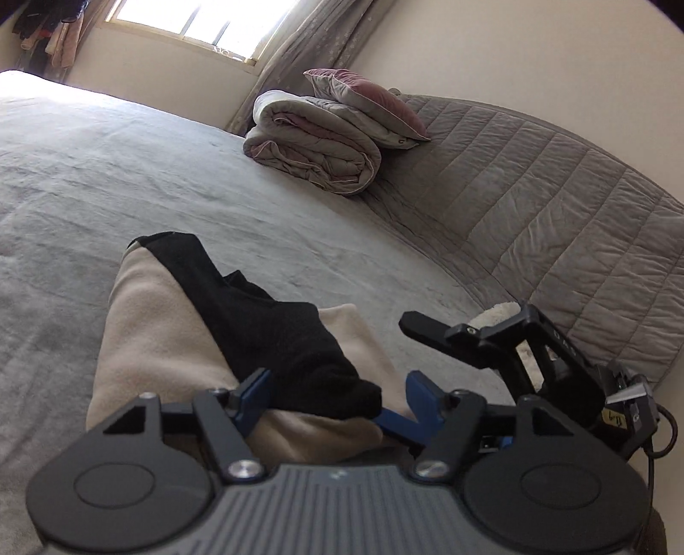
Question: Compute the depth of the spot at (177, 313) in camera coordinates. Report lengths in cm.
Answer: About 16.1 cm.

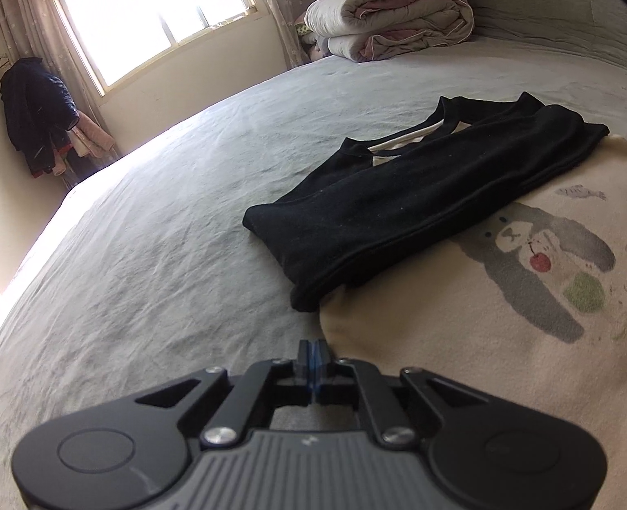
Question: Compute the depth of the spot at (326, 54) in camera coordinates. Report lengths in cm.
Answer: About 145.9 cm.

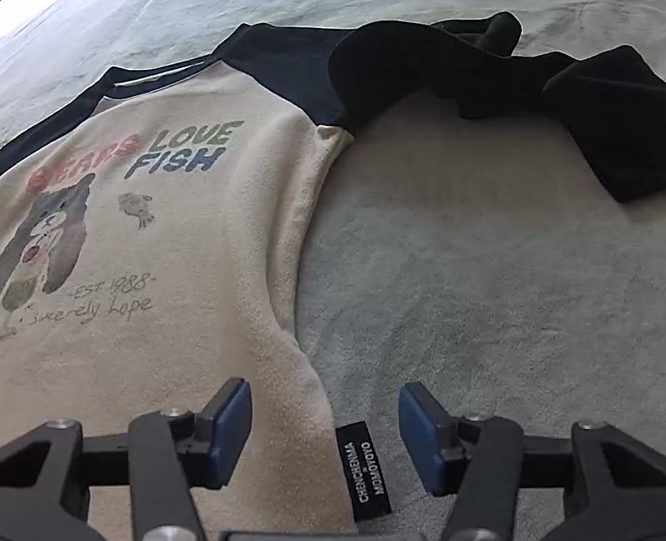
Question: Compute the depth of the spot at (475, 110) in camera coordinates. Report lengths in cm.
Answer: About 29.4 cm.

